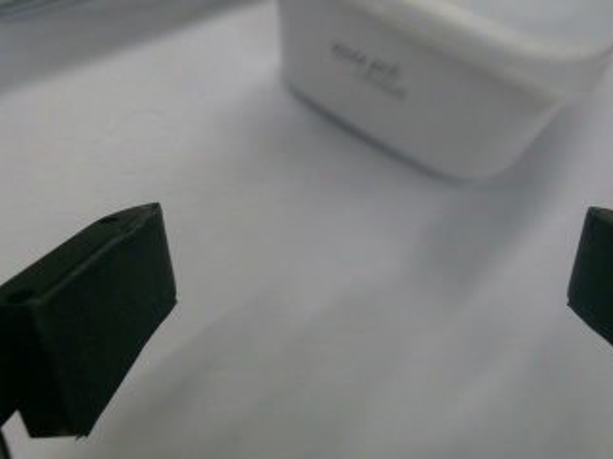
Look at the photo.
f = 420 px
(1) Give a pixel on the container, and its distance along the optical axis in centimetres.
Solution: (x=454, y=77), 11.2 cm
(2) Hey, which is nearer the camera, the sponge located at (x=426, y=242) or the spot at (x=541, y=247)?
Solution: Can't see any sponge
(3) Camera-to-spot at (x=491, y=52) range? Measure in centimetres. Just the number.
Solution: 10.0
